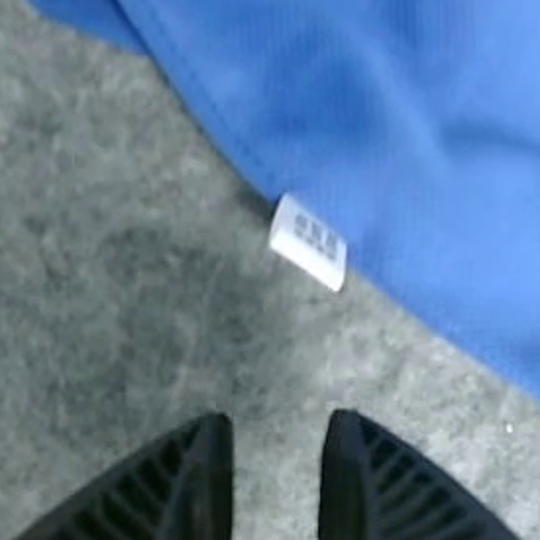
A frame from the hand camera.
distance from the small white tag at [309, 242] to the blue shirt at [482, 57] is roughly 0.053 metres
